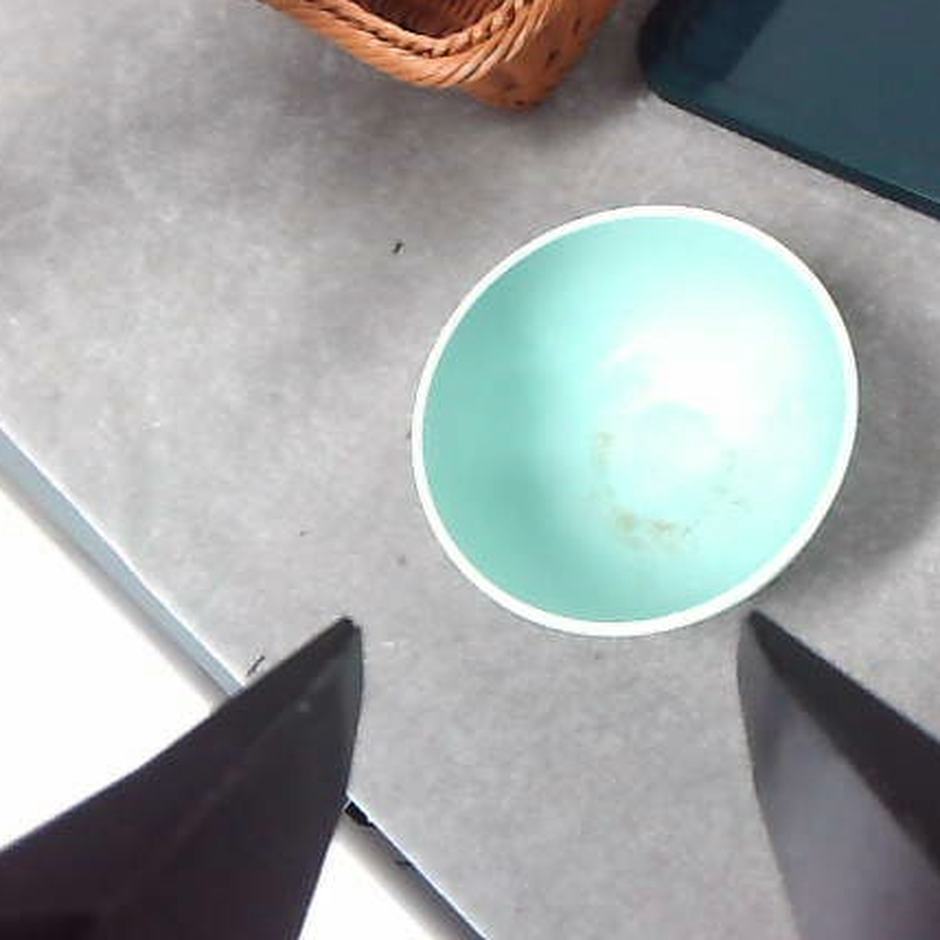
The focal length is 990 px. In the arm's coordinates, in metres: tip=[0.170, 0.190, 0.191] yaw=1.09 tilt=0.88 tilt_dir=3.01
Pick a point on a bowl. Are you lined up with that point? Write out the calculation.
Bowl: at (638, 397)
Spot straight below the gripper: (782, 774)
Gap right in the image ≈ -0.034 m
Gap up in the image ≈ 0.115 m
Image right, in the arm's axes = (cos(yaw), sin(yaw)) = (cos(1.09), sin(1.09)) = (0.462, 0.887)
Image up, in the arm's axes = (-sin(yaw), cos(yaw)) = (-0.887, 0.462)
Move = gap right · image right + gap up · image up = -0.034 · (0.462, 0.887) + 0.115 · (-0.887, 0.462) = (-0.118, 0.023) m
New position = tip + move = (0.170, 0.190) + (-0.118, 0.023) = (0.052, 0.213) m
Distance to move = √((-0.118)² + 0.023²) = 0.120 m
Lined up (within 0.02 m)? 0.120 ≥ 0.02, so no
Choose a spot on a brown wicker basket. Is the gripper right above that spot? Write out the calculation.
Brown wicker basket: at (500, 36)
Spot straight below the gripper: (782, 774)
Gap right in the image ≈ -0.055 m
Gap up in the image ≈ 0.214 m
Image right, in the arm's axes = (cos(yaw), sin(yaw)) = (cos(1.09), sin(1.09)) = (0.462, 0.887)
Image up, in the arm's axes = (-sin(yaw), cos(yaw)) = (-0.887, 0.462)
Move = gap right · image right + gap up · image up = -0.055 · (0.462, 0.887) + 0.214 · (-0.887, 0.462) = (-0.215, 0.050) m
New position = tip + move = (0.170, 0.190) + (-0.215, 0.050) = (-0.045, 0.240) m
Distance to move = √((-0.215)² + 0.050²) = 0.221 m
Lined up (within 0.02 m)? 0.221 ≥ 0.02, so no
